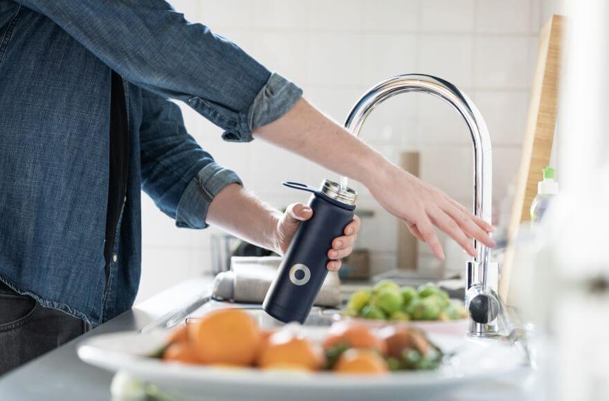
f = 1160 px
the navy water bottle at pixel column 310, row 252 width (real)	6 cm.
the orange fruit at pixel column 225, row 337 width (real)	8 cm.
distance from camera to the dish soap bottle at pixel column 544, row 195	212 cm.
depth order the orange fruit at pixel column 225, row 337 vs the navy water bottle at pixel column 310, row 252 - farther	The navy water bottle.
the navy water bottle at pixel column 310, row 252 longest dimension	23 cm.
